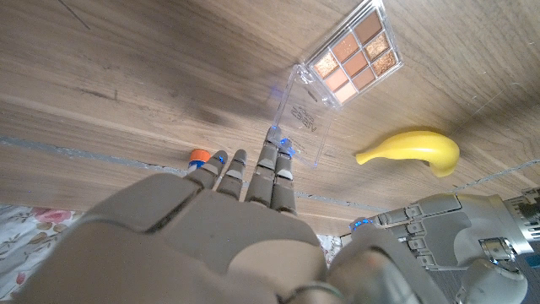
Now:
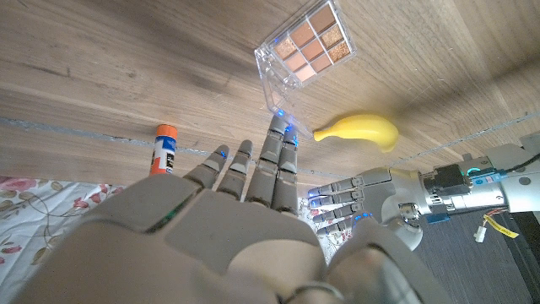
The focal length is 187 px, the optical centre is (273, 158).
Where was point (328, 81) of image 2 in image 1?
[378, 92]
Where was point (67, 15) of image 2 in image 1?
[123, 34]
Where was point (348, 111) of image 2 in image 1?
[397, 128]
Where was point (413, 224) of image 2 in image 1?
[509, 267]
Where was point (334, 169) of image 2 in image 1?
[373, 200]
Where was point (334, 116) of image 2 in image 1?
[380, 135]
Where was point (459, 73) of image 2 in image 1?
[539, 74]
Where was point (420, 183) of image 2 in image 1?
[508, 211]
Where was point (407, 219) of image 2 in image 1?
[497, 261]
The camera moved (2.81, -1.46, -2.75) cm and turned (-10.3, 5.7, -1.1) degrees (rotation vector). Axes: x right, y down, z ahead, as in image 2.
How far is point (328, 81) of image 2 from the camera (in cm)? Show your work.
In image 1: (378, 92)
Lens distortion: small, but non-square pixels can throw off triangulation
Depth by eye ≈ 22.4 cm
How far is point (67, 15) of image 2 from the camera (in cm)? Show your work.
In image 1: (123, 34)
Lens distortion: small, but non-square pixels can throw off triangulation
Depth by eye ≈ 14.2 cm
